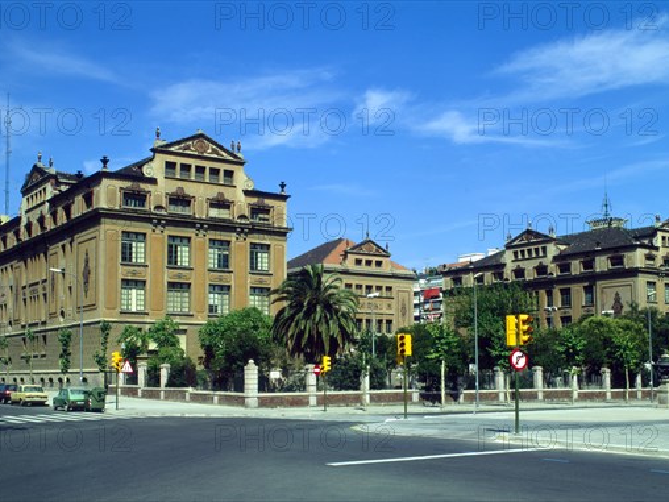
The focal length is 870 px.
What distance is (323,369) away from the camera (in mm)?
49572

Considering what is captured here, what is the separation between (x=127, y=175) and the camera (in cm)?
7582

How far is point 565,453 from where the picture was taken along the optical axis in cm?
2211

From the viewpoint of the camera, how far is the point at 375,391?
5610cm

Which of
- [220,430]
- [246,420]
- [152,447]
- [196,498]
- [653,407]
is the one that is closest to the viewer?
[196,498]

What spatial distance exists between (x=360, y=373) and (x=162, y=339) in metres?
20.7

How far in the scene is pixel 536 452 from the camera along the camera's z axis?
73.8 ft

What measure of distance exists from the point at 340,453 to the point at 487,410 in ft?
99.0

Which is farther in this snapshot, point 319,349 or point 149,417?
point 319,349

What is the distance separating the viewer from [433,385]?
5896 centimetres

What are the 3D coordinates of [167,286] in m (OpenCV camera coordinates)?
(-14.87, 3.18, 78.10)

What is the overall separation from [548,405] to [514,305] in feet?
65.9

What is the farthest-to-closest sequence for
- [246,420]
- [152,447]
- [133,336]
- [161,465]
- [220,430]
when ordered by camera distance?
[133,336] > [246,420] > [220,430] > [152,447] > [161,465]

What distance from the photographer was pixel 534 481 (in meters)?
16.1

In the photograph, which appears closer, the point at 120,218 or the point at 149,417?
the point at 149,417

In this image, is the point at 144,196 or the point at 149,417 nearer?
the point at 149,417

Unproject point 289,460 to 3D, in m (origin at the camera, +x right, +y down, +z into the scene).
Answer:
(-1.02, 4.72, 19.70)

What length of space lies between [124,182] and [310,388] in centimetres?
3087

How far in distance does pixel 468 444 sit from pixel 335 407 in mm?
29171

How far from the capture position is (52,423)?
36.3 meters

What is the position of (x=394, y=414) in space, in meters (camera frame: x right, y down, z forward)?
(3.16, 8.62, 46.06)

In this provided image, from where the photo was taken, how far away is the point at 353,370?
193 feet

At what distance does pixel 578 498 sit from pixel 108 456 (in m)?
11.7
